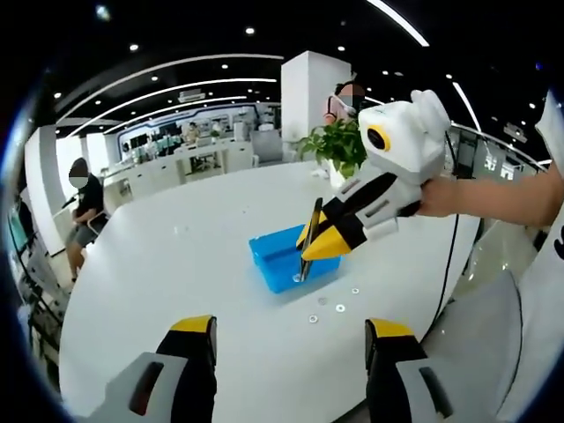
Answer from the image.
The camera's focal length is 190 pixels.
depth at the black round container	Not visible.
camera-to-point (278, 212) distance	0.60 meters.
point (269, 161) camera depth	2.40 meters.
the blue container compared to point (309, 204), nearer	The blue container.
